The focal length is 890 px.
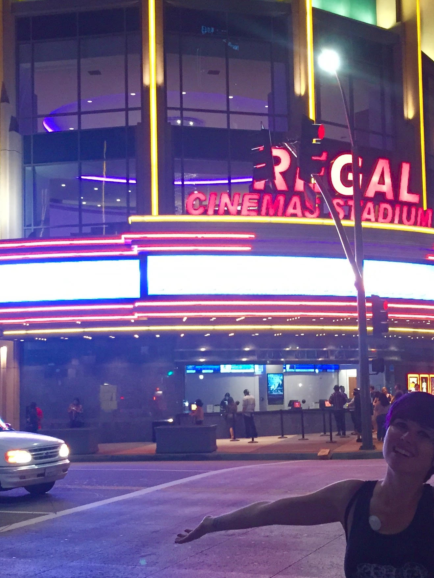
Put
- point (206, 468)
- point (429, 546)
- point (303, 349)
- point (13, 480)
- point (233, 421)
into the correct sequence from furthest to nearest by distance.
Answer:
point (303, 349) > point (233, 421) > point (206, 468) > point (13, 480) > point (429, 546)

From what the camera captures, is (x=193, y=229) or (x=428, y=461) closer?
(x=428, y=461)

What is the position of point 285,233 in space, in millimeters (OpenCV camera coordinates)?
(2403, -1924, 30984)

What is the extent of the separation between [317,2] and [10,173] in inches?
598

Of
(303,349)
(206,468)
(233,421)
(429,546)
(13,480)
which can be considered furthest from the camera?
(303,349)

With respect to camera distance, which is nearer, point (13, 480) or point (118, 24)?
point (13, 480)

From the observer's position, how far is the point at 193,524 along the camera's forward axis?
12857 mm

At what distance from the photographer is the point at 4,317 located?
31151 mm

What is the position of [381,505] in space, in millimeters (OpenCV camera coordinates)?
(530, 700, 2833)

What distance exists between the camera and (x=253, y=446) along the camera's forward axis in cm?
2740

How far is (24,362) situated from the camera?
3407 cm

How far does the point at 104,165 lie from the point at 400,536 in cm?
3288

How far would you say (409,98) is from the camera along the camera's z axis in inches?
1553

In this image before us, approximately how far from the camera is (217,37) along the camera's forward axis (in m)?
35.9

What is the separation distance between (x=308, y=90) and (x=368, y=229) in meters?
6.71

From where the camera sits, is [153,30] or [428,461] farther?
[153,30]

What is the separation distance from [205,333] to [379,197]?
8.22 m

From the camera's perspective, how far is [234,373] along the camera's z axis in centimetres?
3454

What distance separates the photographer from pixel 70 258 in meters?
30.8

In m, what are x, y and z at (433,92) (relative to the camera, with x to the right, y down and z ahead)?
(11.28, -10.24, 46.35)

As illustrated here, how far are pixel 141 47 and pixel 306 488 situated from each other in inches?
925

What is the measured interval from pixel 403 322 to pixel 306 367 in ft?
14.2

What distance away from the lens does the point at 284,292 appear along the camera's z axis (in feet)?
101
